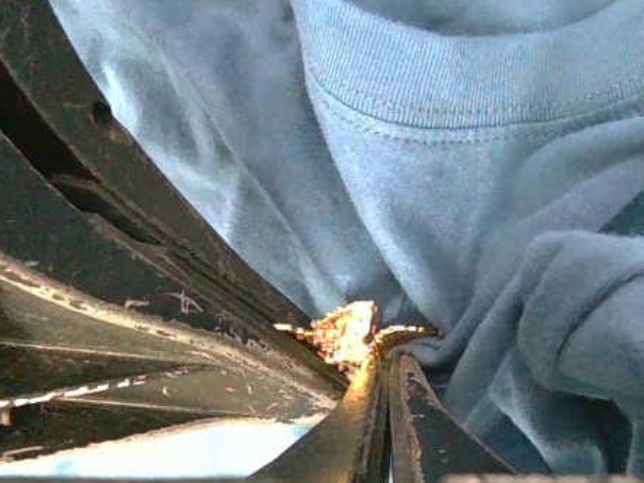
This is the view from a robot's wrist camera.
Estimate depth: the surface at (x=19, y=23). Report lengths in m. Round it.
0.10 m
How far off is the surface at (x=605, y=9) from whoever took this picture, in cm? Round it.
12 cm
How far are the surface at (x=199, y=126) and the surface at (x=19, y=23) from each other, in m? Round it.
0.09 m
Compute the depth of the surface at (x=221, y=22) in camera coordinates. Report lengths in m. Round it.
0.17 m
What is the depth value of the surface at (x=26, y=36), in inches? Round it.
4 in
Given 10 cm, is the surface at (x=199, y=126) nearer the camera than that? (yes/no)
no
